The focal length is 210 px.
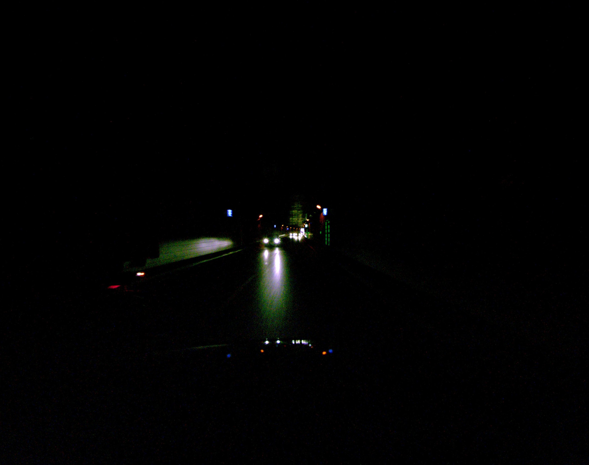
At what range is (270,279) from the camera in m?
7.54

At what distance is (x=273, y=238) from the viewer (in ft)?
80.1

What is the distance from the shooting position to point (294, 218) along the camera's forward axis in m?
45.5

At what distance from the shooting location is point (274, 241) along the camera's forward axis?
24.1m

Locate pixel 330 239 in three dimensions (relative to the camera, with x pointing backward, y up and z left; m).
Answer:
(-17.41, -0.42, -2.95)

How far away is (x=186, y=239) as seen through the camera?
37.5 ft

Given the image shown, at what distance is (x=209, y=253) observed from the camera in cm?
1445

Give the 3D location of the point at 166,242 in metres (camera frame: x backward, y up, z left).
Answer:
(-9.73, -0.34, 6.05)

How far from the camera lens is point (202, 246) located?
13366 millimetres

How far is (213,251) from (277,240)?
10.1 meters

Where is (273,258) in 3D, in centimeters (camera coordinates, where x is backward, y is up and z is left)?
(-1364, -154, 148)

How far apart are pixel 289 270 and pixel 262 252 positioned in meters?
9.32

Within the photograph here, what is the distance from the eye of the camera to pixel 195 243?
40.7ft

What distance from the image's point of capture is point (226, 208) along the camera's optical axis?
17.8m

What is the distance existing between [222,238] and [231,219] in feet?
10.0
